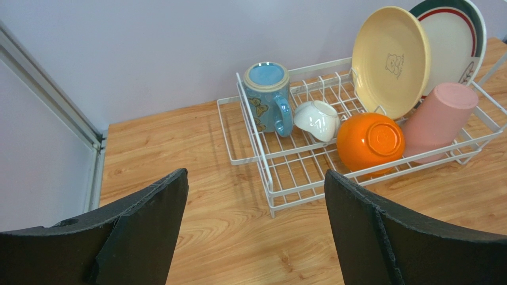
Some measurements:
I'm curious how wide the small white bowl at (315,115) is. In centimeters, please. Answer: about 8.6 centimeters
If you stretched a string from the orange bowl at (370,141) straight to the small white bowl at (315,115), how long would it be? In centimeters, please. Answer: about 10.4 centimeters
distance from the blue mug at (266,79) to the cream-yellow plate at (391,56)? In centimeters, please. Answer: about 23.8 centimeters
